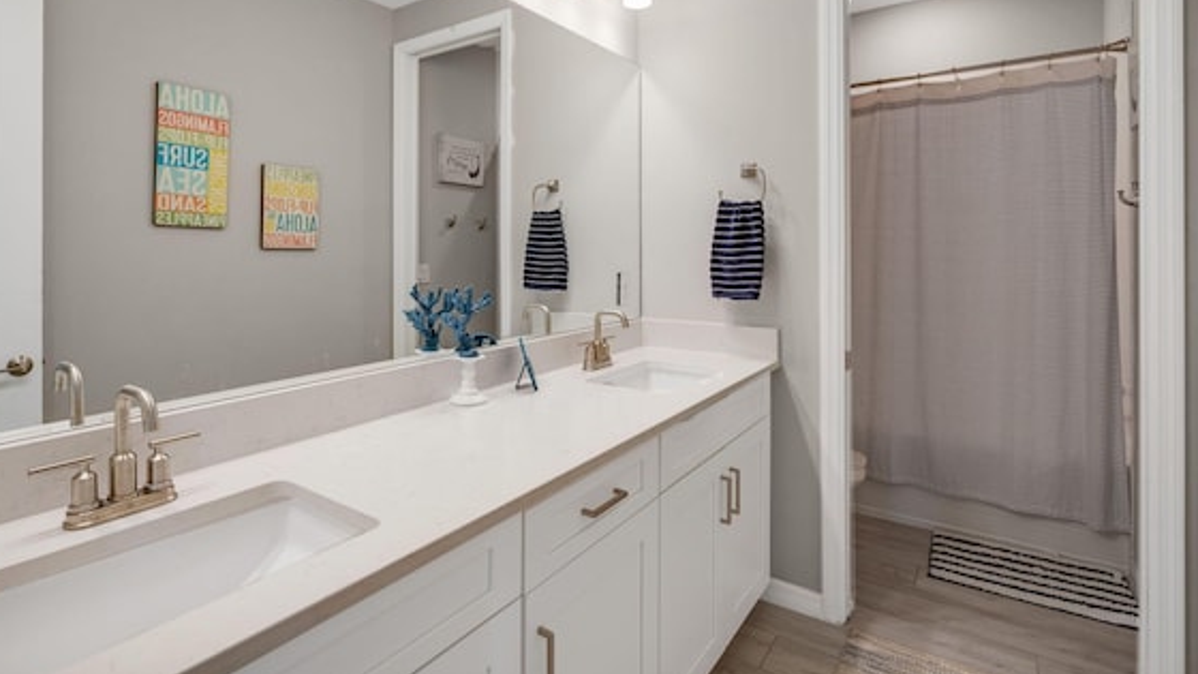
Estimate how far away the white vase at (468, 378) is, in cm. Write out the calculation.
Edge pixels: (468, 355), (468, 406)
Actual span ≈ 12.5 cm
Span in the image = 406 − 355 = 51 px
Focal length ≈ 640 px
Depth = focal length × actual span ÷ span in the image = 640 × 12.5 ÷ 51 = 156.9 cm
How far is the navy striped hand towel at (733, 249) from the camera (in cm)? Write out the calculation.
Edge pixels: (740, 200), (735, 301)
Actual span ≈ 34.1 cm
Span in the image = √((740 − 735)² + (301 − 200)²) = 101 px
Depth = focal length × actual span ÷ span in the image = 640 × 34.1 ÷ 101 = 216.1 cm
